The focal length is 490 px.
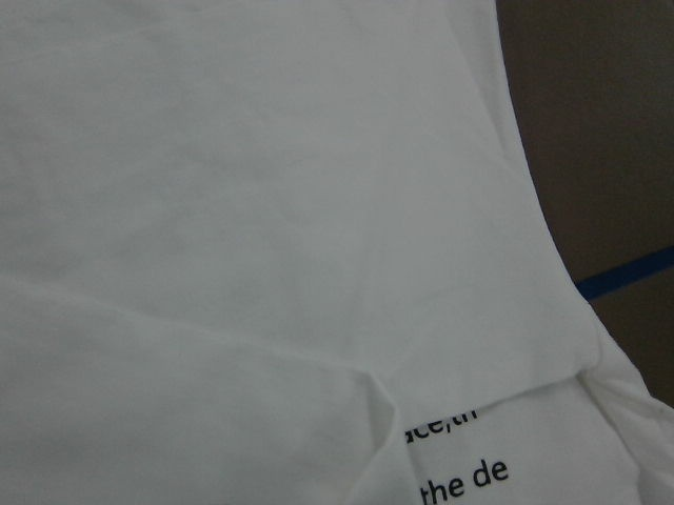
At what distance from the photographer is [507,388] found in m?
0.193

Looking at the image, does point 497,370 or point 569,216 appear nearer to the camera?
point 497,370

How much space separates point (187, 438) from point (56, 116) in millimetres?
133

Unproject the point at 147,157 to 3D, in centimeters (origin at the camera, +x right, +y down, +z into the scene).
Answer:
(-7.6, -3.7, 19.4)

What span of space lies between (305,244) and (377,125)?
0.071 meters

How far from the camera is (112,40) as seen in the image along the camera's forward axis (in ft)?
0.684

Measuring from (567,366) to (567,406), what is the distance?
0.052 ft

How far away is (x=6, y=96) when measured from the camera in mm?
188

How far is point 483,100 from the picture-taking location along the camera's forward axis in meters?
0.250

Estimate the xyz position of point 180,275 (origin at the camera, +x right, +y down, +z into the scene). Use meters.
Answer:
(-0.058, 0.009, 0.180)

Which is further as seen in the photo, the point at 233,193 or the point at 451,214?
the point at 451,214

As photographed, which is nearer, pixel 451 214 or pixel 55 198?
pixel 55 198

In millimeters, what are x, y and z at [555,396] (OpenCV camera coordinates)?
(88, 59, 197)

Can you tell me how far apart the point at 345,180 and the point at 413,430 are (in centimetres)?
10.6

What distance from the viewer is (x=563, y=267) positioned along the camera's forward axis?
0.219m

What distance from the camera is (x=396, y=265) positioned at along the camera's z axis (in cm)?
20.3

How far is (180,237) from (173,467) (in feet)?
0.265

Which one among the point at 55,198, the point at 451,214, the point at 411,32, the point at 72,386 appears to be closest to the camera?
the point at 72,386

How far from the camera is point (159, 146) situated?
0.197 meters

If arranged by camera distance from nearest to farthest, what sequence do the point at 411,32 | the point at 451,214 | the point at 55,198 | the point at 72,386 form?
the point at 72,386 → the point at 55,198 → the point at 451,214 → the point at 411,32

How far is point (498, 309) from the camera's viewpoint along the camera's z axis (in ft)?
0.678

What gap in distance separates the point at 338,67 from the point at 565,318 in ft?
0.505

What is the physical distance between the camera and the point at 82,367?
0.161 meters
